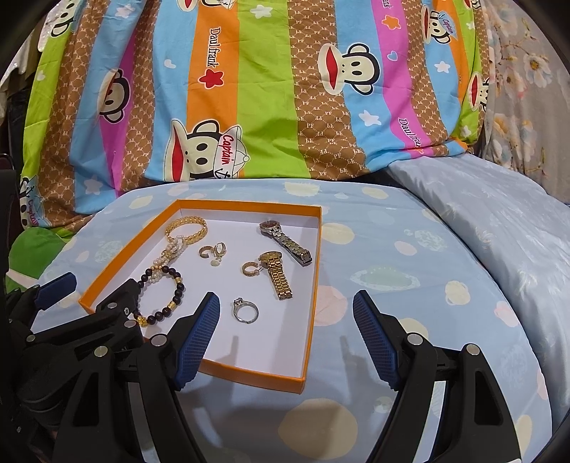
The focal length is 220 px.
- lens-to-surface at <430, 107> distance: 52.5 cm.
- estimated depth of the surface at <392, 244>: 25.6 cm.
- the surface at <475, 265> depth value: 21.5 cm.
